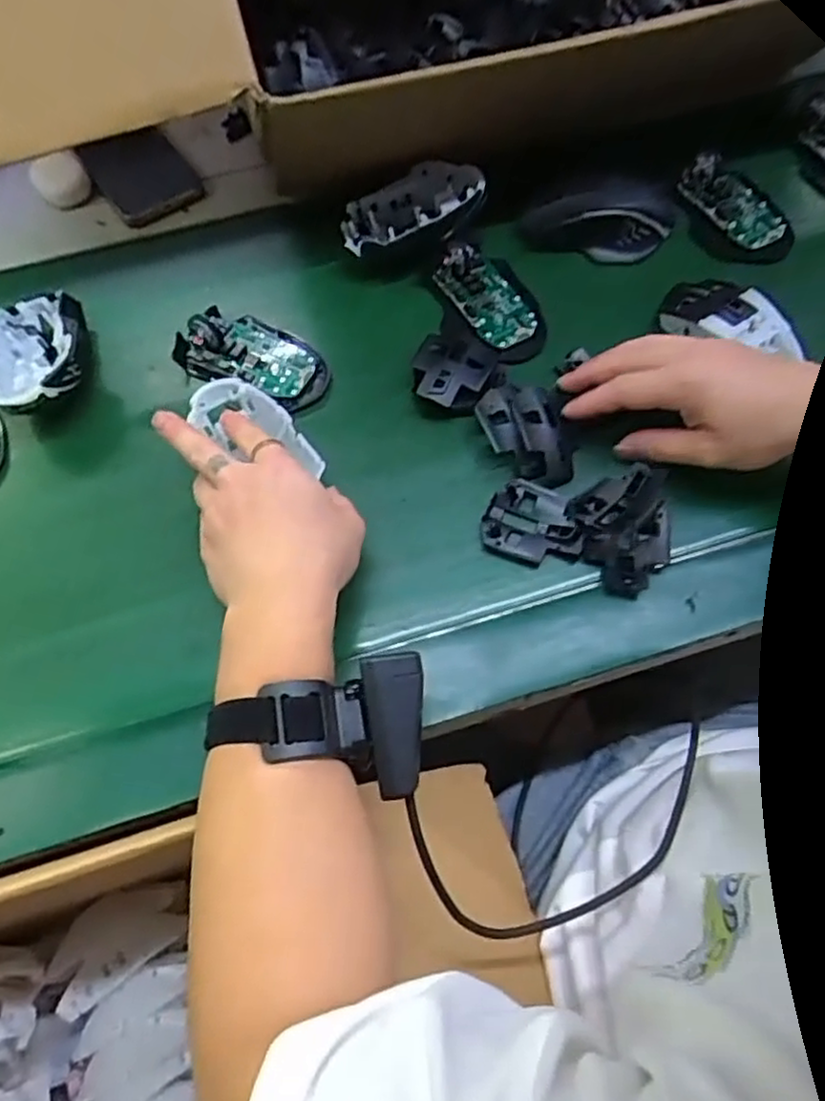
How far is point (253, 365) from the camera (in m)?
0.508
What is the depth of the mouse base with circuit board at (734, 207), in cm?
56.9
